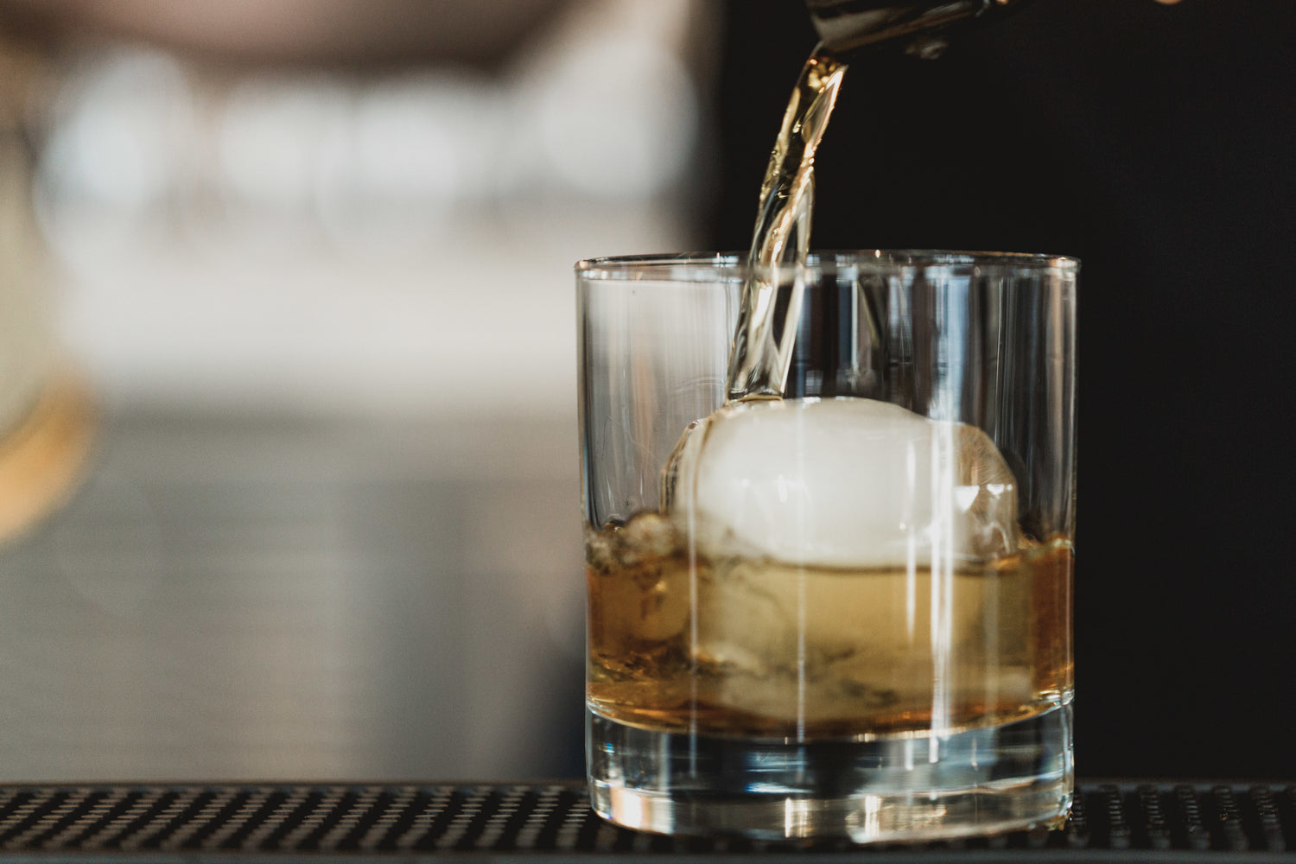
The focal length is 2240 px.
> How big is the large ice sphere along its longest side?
About 2.3 inches.
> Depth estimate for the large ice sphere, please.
14.4 inches.
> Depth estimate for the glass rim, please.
About 15.2 inches.
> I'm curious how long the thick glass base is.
Around 3.1 inches, longest side.
